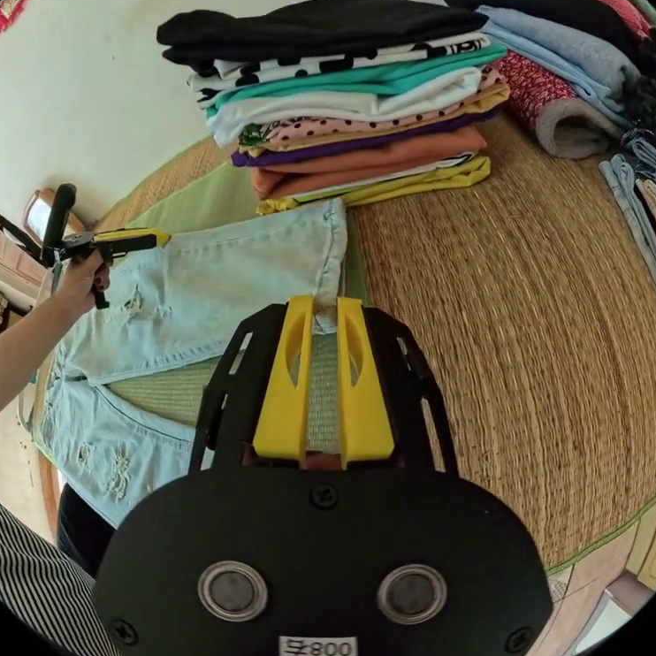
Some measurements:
Depth-wise, the spot at (195, 201) exceeds the spot at (154, 393) by 0.129 m.
The straight-line distance between the spot at (173, 148) and the spot at (438, 207) is 0.851 m.
The spot at (438, 207) is at a depth of 0.270 m.
